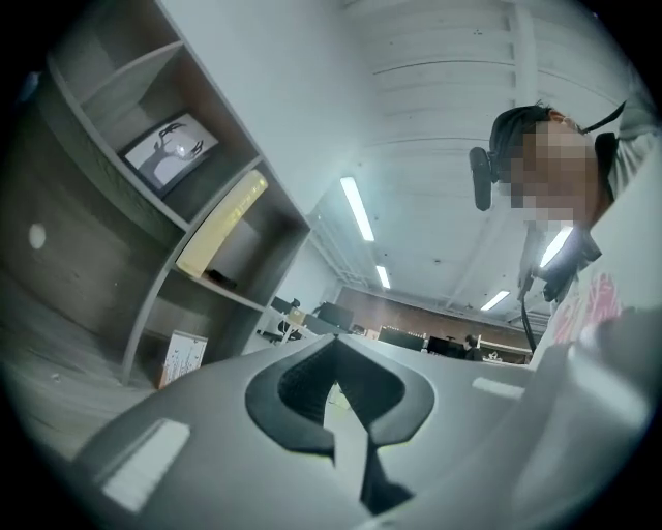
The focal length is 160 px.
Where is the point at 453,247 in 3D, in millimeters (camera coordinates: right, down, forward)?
(2100, -221, 2311)

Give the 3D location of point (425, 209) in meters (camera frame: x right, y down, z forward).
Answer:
(1.343, -0.735, 2.001)

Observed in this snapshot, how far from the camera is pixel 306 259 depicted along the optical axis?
13.913 ft

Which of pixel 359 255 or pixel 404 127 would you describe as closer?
pixel 404 127

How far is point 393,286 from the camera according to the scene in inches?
186.55

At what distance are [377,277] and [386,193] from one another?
310.2cm

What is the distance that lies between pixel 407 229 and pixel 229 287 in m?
2.713

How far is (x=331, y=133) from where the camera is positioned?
0.645 m

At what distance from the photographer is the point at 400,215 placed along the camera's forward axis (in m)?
2.322

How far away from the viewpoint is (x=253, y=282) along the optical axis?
1.517ft

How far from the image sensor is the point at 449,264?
8.856 feet

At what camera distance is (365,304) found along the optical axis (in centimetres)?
509.8

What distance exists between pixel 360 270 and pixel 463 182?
3.677 meters

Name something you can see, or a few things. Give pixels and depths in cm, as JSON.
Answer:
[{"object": "ceiling strip lights", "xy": [357, 207], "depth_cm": 199.0}]

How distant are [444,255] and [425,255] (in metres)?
0.360

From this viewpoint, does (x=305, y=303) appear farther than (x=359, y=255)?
Yes

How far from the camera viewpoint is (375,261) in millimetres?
3791
